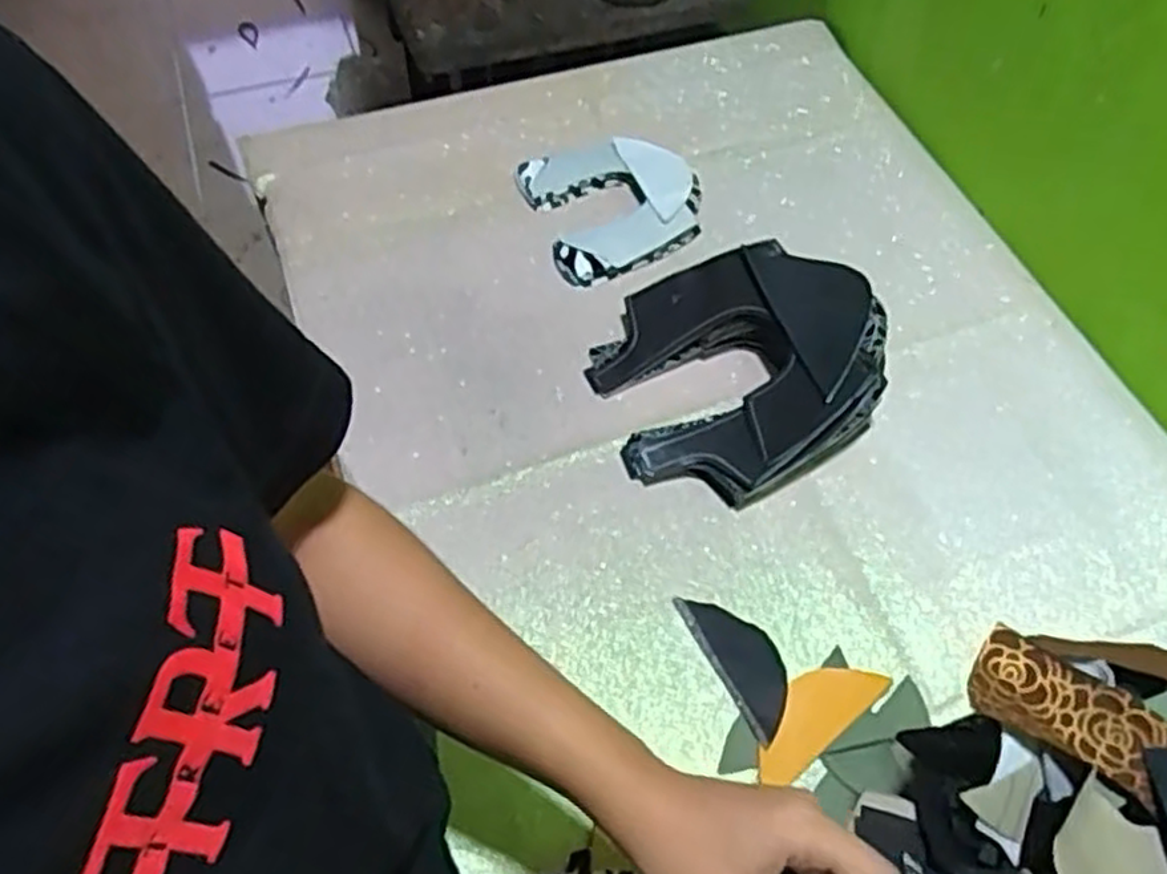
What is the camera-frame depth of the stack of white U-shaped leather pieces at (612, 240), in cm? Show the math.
Edges: (552, 247), (701, 187)
Real span across the view ≈ 14.4 cm
Apparent span = √((701 - 552)² + (247 - 187)²) = 161 px
Focal length ≈ 890 px
Distance from the camera = focal length · real span / apparent span = 890 · 14.4 / 161 = 79.6 cm
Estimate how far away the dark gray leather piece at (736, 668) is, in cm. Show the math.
Edges: (676, 597), (768, 744)
Real span across the view ≈ 11.3 cm
Apparent span = √((768 - 676)² + (744 - 597)²) = 173 px
Distance from the camera = focal length · real span / apparent span = 890 · 11.3 / 173 = 58.1 cm
